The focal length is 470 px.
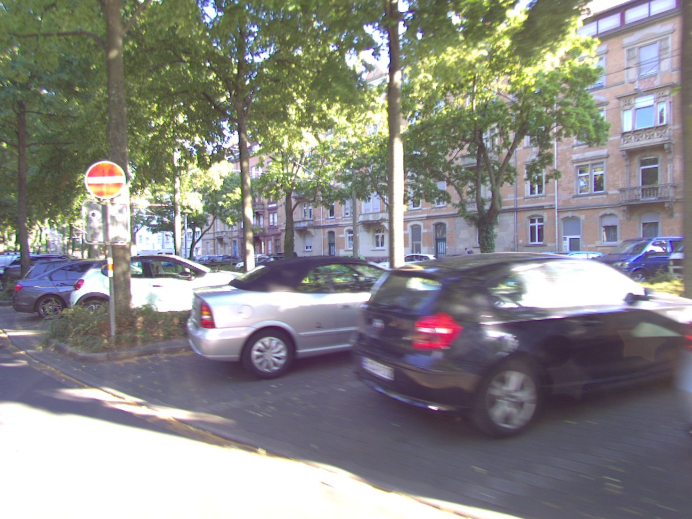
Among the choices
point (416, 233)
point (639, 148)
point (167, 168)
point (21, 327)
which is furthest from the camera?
point (416, 233)

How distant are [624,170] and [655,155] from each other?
1.92 metres

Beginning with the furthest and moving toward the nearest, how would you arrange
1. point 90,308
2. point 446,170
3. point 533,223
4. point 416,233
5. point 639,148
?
point 416,233 > point 533,223 > point 639,148 > point 446,170 > point 90,308

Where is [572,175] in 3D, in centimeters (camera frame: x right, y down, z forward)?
(1633, -588, 3401)

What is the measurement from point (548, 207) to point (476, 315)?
33.4 m

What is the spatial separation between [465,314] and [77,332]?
633 centimetres

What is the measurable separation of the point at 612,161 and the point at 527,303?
3345 centimetres

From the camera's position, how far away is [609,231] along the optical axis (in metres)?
32.9

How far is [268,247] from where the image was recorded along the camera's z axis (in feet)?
215

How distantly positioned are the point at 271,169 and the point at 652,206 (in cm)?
2484

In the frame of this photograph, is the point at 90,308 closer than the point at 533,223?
Yes

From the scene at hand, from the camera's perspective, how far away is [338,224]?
5387cm

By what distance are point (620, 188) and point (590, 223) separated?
2.93 meters

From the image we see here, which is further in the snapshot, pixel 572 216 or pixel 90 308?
pixel 572 216

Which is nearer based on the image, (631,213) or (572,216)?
(631,213)

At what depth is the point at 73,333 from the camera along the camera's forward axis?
793 cm

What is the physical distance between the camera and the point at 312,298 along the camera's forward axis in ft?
18.8

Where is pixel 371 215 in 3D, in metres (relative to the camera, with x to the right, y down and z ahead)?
(2.60, -4.34, 48.12)

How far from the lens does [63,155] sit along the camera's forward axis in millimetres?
21171

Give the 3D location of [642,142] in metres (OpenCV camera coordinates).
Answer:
(18.80, -7.18, 29.98)

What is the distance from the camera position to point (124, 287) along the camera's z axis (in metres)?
7.93

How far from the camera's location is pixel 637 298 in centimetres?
441

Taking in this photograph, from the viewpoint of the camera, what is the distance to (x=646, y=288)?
14.4 feet
